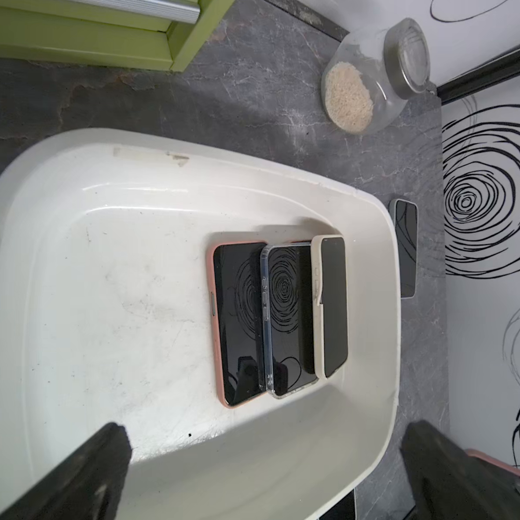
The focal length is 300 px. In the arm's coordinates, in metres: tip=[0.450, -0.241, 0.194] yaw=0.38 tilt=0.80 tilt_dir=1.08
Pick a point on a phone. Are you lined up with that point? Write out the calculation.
Phone: at (230, 259)
Going straight down, the gripper lands at: (125, 337)
Error right in the picture ≈ 0.090 m
Error up in the picture ≈ 0.059 m
Picture right, in the arm's axes = (cos(yaw), sin(yaw)) = (cos(0.38), sin(0.38)) = (0.929, 0.371)
Picture up, in the arm's axes = (-sin(yaw), cos(yaw)) = (-0.371, 0.929)
Move = error right * picture right + error up * picture up = 0.090 * (0.929, 0.371) + 0.059 * (-0.371, 0.929) = (0.062, 0.088) m
Target = tip + move = (0.450, -0.241) + (0.062, 0.088) = (0.512, -0.153) m
Distance to move = sqrt(0.062^2 + 0.088^2) = 0.108 m
Lined up (within 0.02 m)? 0.108 >= 0.02, so no
